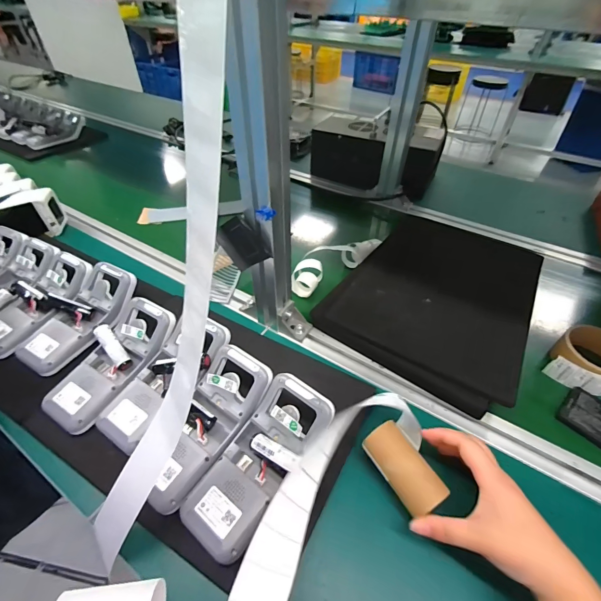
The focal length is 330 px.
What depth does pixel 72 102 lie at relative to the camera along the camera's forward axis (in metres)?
1.563

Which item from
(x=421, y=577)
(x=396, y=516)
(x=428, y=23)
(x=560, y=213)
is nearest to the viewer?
(x=421, y=577)

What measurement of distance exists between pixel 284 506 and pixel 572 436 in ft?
1.183

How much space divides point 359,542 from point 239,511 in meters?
0.119

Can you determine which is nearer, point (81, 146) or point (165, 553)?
point (165, 553)

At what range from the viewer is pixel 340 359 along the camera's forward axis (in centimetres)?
47.3

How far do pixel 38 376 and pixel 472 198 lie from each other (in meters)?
0.929

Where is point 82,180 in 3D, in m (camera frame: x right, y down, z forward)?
(-0.675, -0.370, 1.024)

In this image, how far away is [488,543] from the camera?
0.887 ft

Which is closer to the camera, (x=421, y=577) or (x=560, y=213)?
(x=421, y=577)

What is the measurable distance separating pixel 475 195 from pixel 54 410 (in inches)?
36.35

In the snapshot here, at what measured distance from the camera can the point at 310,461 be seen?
1.063 feet

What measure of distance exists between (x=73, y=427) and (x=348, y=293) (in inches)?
15.28

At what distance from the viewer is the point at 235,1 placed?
0.245 metres

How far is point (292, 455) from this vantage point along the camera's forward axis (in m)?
0.324

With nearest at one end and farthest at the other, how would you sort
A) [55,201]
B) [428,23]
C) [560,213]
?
[428,23], [55,201], [560,213]

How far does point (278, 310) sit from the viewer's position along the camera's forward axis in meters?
0.466

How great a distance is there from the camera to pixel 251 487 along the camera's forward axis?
0.322 meters

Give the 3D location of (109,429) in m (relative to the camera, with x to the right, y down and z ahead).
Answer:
(-0.212, 0.143, 0.369)

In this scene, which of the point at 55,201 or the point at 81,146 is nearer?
the point at 55,201

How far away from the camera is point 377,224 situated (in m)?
0.809

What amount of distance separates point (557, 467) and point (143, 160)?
7.583 feet

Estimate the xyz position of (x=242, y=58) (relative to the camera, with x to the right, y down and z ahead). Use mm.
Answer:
(-47, -197, 270)
